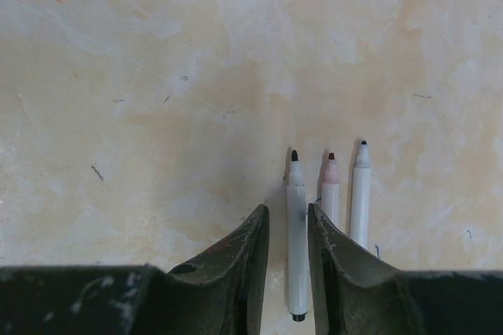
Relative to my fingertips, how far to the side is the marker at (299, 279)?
Right: 0.5 cm.
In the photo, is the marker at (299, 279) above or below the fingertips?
Below.
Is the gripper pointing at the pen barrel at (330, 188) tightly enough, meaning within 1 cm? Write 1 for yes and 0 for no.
0
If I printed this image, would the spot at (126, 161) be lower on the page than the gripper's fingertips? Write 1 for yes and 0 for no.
0.
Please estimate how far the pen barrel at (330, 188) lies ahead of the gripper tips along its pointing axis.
1.4 cm.
